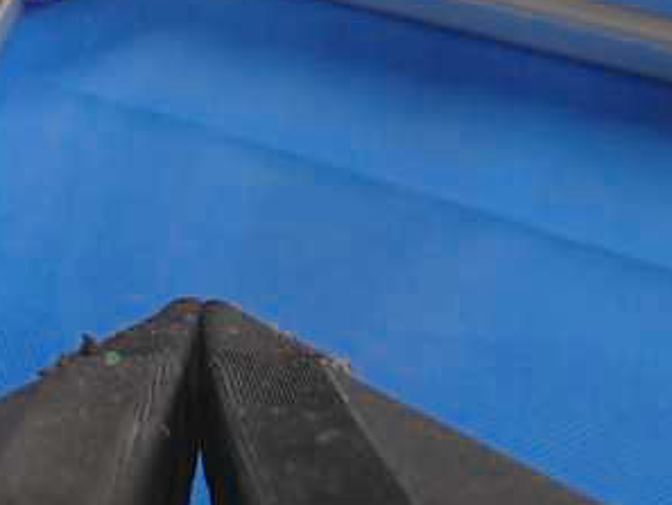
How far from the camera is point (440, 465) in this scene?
0.299 ft

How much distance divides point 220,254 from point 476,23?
89mm

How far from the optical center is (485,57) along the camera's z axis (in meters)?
0.33

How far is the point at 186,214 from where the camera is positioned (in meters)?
0.29

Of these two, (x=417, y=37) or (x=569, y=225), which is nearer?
(x=569, y=225)

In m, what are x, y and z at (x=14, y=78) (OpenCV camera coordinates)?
(-0.069, -0.038, 0.305)

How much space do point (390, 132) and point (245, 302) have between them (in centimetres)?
5.7

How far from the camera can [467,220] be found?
29.7cm

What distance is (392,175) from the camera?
0.30 meters

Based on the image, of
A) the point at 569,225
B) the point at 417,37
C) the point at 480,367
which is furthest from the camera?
the point at 417,37

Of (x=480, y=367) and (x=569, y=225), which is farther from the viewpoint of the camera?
(x=569, y=225)

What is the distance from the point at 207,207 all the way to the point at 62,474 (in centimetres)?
20.4

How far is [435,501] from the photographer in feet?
0.28

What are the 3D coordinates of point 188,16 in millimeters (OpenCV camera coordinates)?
(-33, -53, 325)

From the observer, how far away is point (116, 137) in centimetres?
29.8

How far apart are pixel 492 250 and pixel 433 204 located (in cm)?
1.6

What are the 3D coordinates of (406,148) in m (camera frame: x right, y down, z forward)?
(0.015, -0.022, 0.308)

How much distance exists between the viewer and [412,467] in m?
0.09

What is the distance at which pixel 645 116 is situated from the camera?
32.4 cm

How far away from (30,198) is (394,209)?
0.242ft

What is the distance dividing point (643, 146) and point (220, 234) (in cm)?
9.6

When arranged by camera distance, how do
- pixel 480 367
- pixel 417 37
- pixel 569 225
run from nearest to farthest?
pixel 480 367 < pixel 569 225 < pixel 417 37
